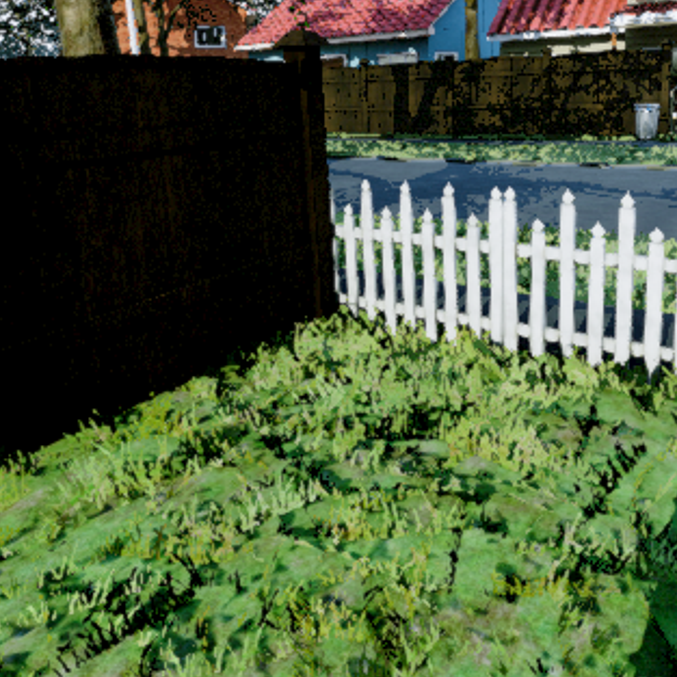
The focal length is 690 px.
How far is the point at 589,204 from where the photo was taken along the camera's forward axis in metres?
10.7

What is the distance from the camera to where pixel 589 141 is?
60.6ft

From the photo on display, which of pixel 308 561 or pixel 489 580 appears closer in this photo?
pixel 489 580

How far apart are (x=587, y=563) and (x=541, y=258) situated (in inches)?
89.6

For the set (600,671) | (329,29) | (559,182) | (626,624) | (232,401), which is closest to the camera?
(600,671)

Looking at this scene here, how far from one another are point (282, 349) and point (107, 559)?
2206 millimetres

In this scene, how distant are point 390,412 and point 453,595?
1.57 meters

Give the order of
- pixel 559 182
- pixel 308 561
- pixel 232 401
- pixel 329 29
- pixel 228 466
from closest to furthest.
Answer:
pixel 308 561
pixel 228 466
pixel 232 401
pixel 559 182
pixel 329 29

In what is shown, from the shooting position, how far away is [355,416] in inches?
165

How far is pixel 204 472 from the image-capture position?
3703mm

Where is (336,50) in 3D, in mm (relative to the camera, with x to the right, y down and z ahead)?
(-75, -12716, 28912)

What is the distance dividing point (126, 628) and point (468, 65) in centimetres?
2106

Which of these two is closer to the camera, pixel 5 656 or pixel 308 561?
pixel 5 656

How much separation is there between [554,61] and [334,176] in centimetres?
872

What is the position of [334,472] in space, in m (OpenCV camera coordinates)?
(-0.01, 0.64, 3.61)

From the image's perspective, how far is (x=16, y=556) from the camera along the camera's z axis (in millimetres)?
3183

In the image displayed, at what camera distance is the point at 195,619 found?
2754 mm

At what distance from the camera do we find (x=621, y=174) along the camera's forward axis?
13449 mm

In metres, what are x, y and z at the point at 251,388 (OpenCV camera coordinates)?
(-0.55, 0.29, 4.66)

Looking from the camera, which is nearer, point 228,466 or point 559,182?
point 228,466

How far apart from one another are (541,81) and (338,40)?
11560 millimetres

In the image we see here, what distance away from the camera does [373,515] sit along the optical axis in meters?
3.25

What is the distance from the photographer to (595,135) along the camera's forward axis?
19122 millimetres
